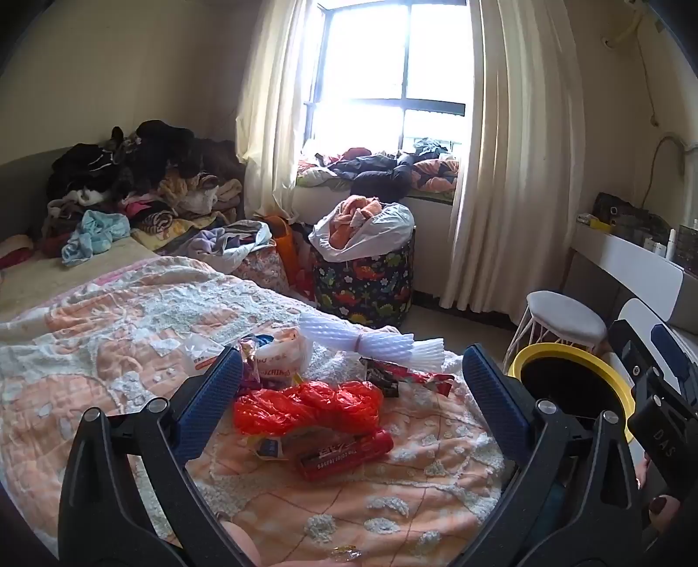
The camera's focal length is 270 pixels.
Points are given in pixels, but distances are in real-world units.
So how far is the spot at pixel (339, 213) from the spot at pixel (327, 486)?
around 120 centimeters
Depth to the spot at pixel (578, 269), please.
around 106 centimeters
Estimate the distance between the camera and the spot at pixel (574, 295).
around 111 centimeters
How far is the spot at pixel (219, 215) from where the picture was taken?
around 159 centimeters
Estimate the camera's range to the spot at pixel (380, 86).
around 194 centimeters
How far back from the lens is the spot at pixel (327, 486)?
around 19 centimeters
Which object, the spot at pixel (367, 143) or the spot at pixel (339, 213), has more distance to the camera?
the spot at pixel (367, 143)
